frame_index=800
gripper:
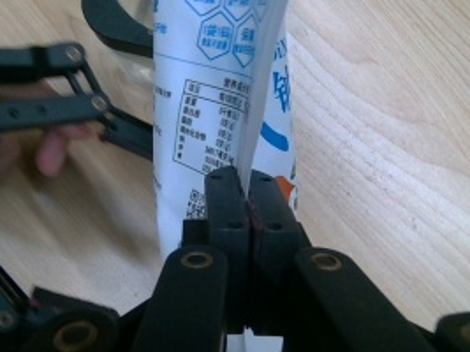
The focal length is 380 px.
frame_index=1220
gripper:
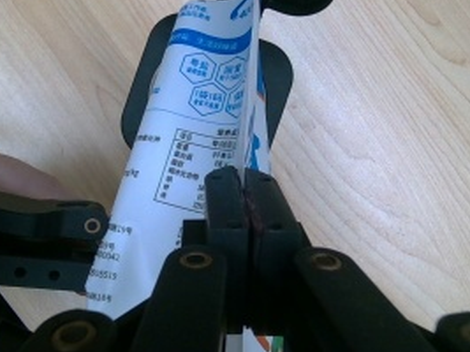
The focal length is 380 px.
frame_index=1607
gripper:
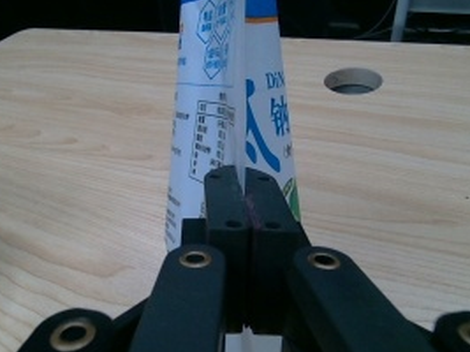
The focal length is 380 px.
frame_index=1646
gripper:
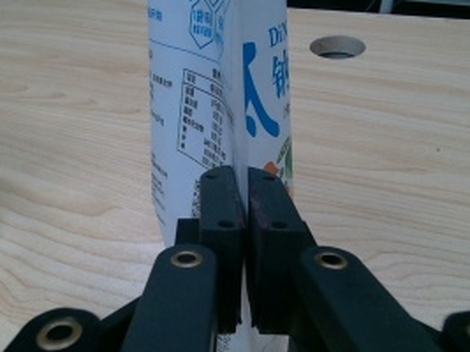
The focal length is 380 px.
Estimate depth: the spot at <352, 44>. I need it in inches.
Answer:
In this image, the depth of the spot at <352, 44> is roughly 14.2 inches.
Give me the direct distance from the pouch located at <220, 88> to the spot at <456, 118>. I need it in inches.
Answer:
As the crow flies, the pouch located at <220, 88> to the spot at <456, 118> is 8.7 inches.
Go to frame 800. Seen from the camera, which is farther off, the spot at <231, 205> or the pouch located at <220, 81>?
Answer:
Ranking the spot at <231, 205> and the pouch located at <220, 81> by depth, the farther comes out as the pouch located at <220, 81>.
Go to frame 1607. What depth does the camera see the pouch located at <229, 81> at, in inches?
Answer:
The photo places the pouch located at <229, 81> at a depth of 4.7 inches.
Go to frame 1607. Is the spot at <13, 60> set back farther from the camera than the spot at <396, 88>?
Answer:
Yes.
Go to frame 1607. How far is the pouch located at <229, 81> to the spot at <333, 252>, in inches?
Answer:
The pouch located at <229, 81> and the spot at <333, 252> are 2.5 inches apart.
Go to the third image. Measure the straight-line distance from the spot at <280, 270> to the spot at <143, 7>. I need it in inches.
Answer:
The distance separating the spot at <280, 270> and the spot at <143, 7> is roughly 61.3 inches.
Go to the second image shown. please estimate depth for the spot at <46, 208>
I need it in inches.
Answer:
The camera is separated from the spot at <46, 208> by 4.7 inches.
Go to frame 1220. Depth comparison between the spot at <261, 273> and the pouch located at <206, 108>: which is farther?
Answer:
Between the spot at <261, 273> and the pouch located at <206, 108>, the one lying at greater depth is the pouch located at <206, 108>.
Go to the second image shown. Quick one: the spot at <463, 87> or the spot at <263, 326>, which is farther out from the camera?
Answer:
Given the spot at <263, 326> and the spot at <463, 87>, the farther one from the lens is the spot at <463, 87>.
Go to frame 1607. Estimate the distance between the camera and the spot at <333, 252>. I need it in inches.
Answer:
The camera sees the spot at <333, 252> at a depth of 3.1 inches.
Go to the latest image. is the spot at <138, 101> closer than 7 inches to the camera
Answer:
No.
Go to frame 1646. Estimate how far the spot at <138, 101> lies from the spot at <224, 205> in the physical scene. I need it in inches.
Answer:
The spot at <224, 205> and the spot at <138, 101> are 10.0 inches apart.
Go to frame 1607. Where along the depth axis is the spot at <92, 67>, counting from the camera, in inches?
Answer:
The camera sees the spot at <92, 67> at a depth of 17.7 inches.
